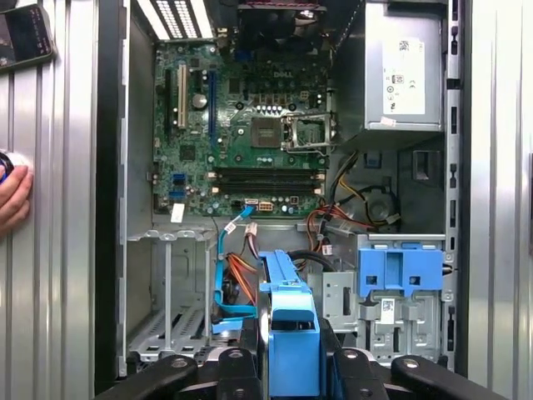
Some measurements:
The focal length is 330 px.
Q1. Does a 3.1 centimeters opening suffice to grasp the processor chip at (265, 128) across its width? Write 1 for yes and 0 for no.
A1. 0

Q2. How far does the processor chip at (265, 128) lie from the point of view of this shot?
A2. Around 46.3 centimeters

